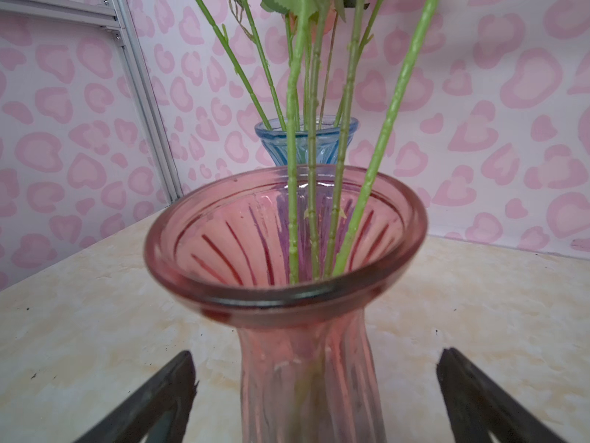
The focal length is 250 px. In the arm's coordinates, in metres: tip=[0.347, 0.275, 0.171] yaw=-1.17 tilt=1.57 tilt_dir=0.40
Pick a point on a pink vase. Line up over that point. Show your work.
Pink vase: pixel (218, 239)
Spot straight below the gripper: (317, 415)
Offset right in the picture: about -0.040 m
Offset up in the picture: about 0.036 m
Picture right, in the arm's axes = (cos(yaw), sin(yaw)) = (cos(-1.17), sin(-1.17)) = (0.390, -0.921)
Picture up, in the arm's axes = (-sin(yaw), cos(yaw)) = (0.921, 0.390)
Move = offset right * picture right + offset up * picture up = -0.040 * (0.390, -0.921) + 0.036 * (0.921, 0.390) = (0.018, 0.051) m
Target = tip + move = (0.347, 0.275) + (0.018, 0.051) = (0.365, 0.326) m
Length of the move = sqrt(0.018^2 + 0.051^2) = 0.054 m
Lined up to begin with (within 0.02 m)? 0.054 >= 0.02, so no
